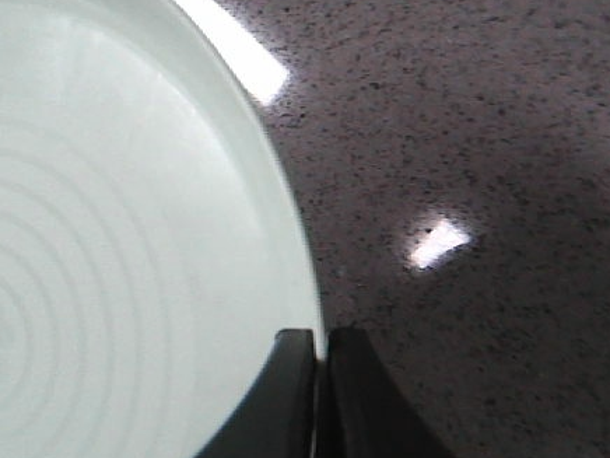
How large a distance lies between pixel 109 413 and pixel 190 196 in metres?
0.05

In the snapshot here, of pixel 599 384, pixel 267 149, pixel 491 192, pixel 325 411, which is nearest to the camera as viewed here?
pixel 325 411

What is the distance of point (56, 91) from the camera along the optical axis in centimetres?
15.3

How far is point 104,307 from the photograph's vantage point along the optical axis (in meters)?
0.15

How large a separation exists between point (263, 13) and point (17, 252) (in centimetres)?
24.2

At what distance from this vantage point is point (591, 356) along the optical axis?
245mm

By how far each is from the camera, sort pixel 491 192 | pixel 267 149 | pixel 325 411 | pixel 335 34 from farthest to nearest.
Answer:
1. pixel 335 34
2. pixel 491 192
3. pixel 267 149
4. pixel 325 411

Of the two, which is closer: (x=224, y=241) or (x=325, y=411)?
(x=325, y=411)

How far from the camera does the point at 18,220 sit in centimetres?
15.5

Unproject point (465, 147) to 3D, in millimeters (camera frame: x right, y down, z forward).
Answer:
(66, -34, 285)

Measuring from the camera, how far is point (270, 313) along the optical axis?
0.452ft

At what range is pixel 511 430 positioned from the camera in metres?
0.24

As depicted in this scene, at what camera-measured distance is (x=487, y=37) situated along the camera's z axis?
0.949 feet

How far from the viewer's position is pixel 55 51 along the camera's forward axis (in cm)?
15.3

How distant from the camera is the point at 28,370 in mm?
154

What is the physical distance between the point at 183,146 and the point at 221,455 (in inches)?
3.13

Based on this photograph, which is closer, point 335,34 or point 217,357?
point 217,357

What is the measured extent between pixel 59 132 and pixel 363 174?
174mm

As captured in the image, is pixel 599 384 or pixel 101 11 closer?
pixel 101 11

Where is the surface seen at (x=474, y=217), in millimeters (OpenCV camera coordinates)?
(68, -5, 277)

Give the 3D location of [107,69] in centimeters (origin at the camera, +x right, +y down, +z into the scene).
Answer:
(-4.2, -3.4, 15.0)

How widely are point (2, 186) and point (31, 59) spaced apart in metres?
0.03

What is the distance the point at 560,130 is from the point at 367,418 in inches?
8.22
